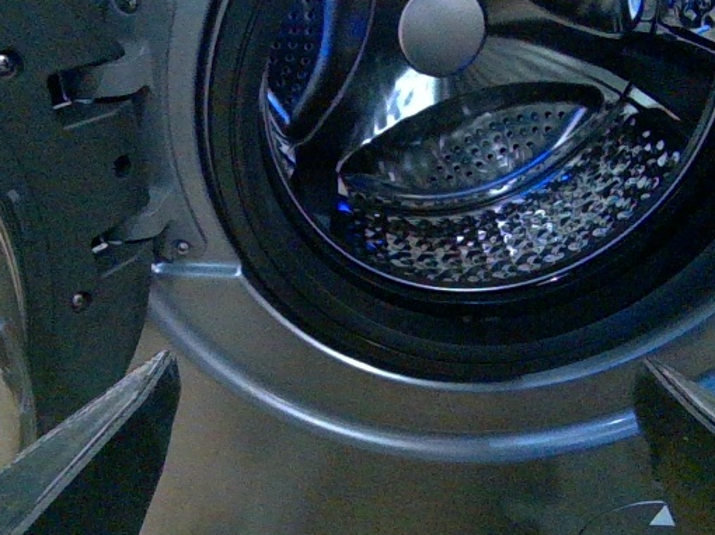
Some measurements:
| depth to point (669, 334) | 0.400 m |
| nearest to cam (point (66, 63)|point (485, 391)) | point (66, 63) |
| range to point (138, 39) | 0.282 m |
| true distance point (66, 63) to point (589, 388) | 0.400 m |
